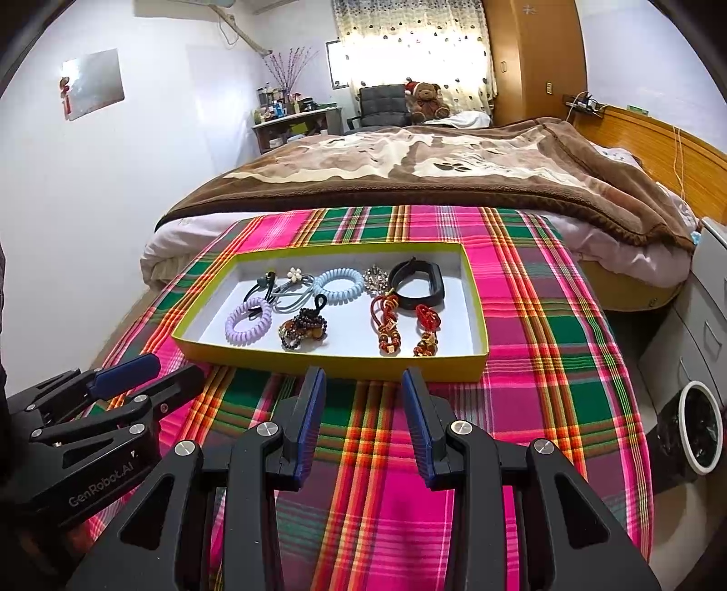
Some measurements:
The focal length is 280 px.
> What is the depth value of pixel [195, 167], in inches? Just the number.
59.4
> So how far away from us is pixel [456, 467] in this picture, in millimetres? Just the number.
66
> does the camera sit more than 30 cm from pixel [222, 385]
no
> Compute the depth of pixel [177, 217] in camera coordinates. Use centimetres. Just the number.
70.0
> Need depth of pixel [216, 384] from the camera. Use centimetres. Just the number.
22.4
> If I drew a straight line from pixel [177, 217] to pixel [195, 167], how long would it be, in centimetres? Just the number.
119.8
